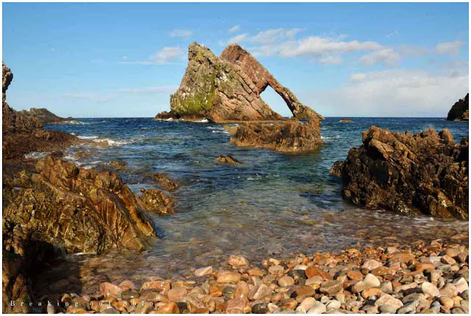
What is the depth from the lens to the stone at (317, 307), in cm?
480.1
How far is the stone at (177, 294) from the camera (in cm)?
544.9
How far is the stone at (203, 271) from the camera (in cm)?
640.2
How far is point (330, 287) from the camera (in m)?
5.430
